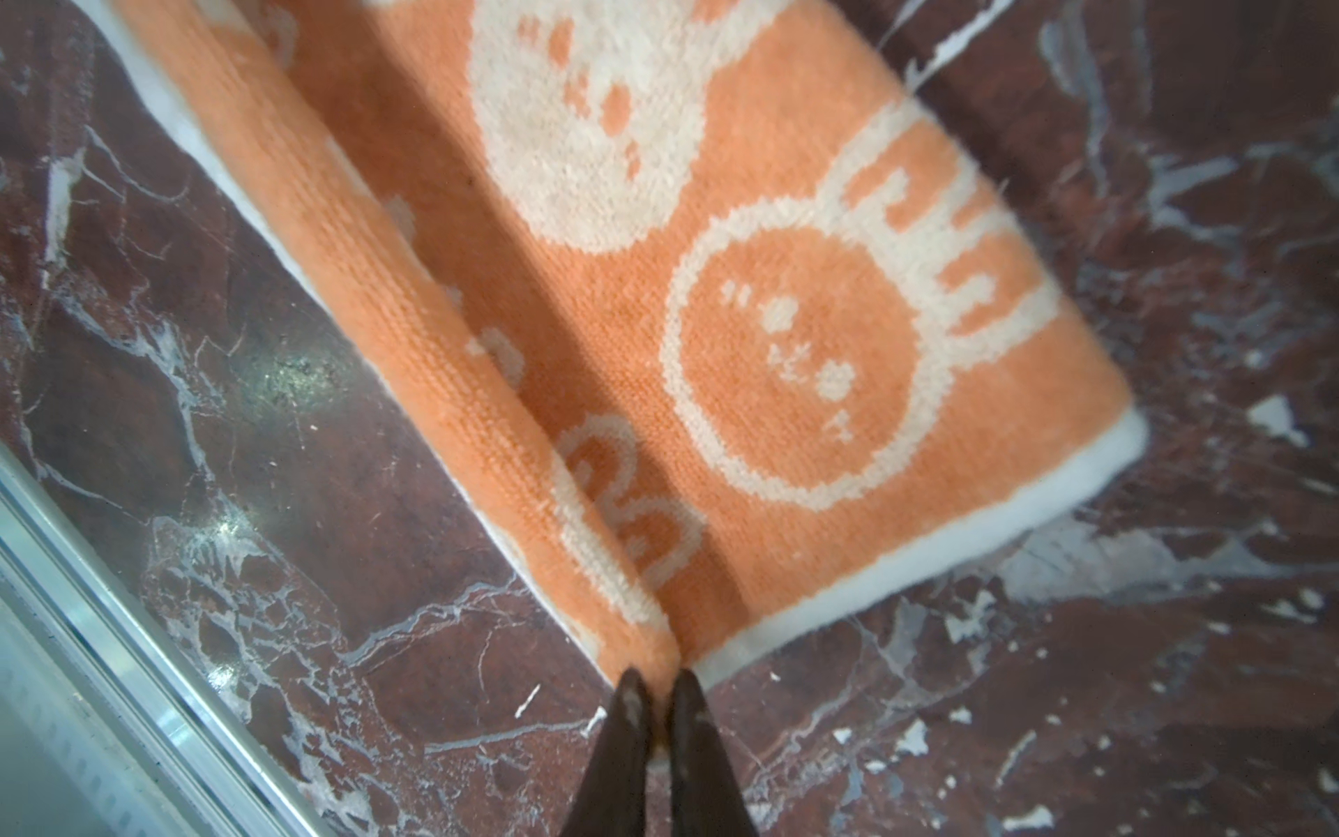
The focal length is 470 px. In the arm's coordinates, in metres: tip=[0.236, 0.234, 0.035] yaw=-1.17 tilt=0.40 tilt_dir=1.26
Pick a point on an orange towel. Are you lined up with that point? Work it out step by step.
Orange towel: pixel (704, 309)
Spot straight below the gripper: (665, 644)
Offset right in the picture: about 0.007 m
Offset up in the picture: about 0.070 m
Picture right, in the arm's axes = (cos(yaw), sin(yaw)) = (cos(-1.17), sin(-1.17)) = (0.390, -0.921)
Picture up, in the arm's axes = (-sin(yaw), cos(yaw)) = (0.921, 0.390)
Move = offset right * picture right + offset up * picture up = 0.007 * (0.390, -0.921) + 0.070 * (0.921, 0.390) = (0.067, 0.021) m
Target = tip + move = (0.236, 0.234) + (0.067, 0.021) = (0.303, 0.255) m
Distance to move = sqrt(0.067^2 + 0.021^2) = 0.070 m
Lined up (within 0.02 m)? 0.070 >= 0.02, so no
